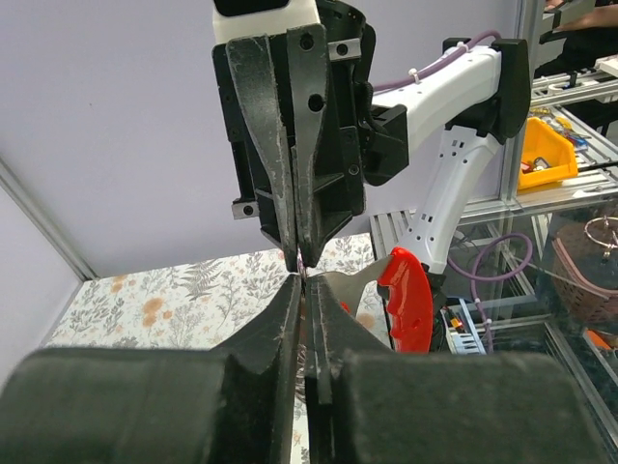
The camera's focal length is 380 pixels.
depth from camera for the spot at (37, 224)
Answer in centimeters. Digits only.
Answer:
84.3
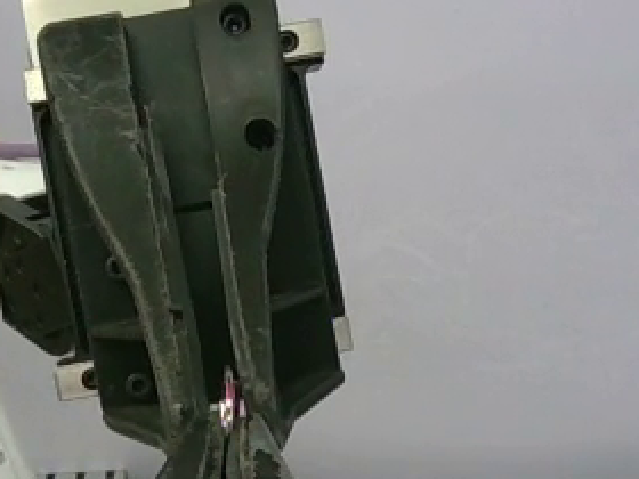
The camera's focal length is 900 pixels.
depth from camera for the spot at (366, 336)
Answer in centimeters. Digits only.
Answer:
86.4
